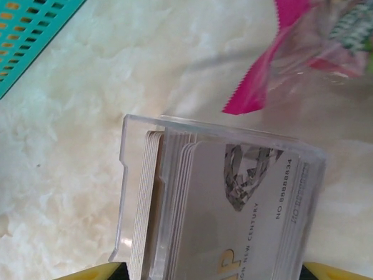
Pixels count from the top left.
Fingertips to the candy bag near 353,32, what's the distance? approx. 4.1 inches
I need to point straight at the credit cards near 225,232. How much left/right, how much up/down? right: 0.2 inches and up: 0.7 inches
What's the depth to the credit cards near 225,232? approx. 3.4 inches
